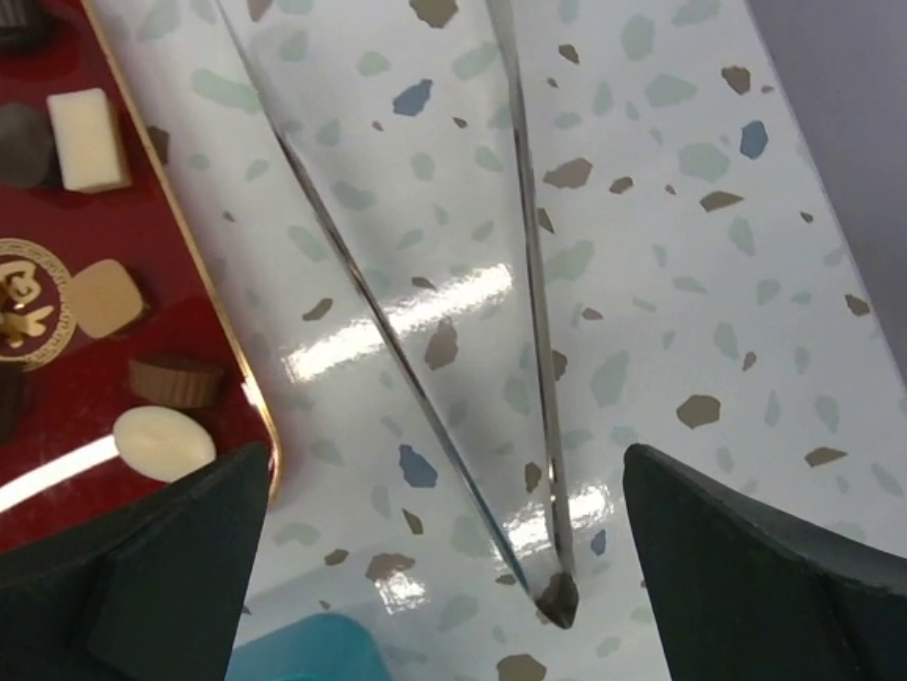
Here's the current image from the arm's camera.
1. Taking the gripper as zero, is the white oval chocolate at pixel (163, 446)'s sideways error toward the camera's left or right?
left
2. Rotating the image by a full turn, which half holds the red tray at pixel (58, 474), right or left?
left
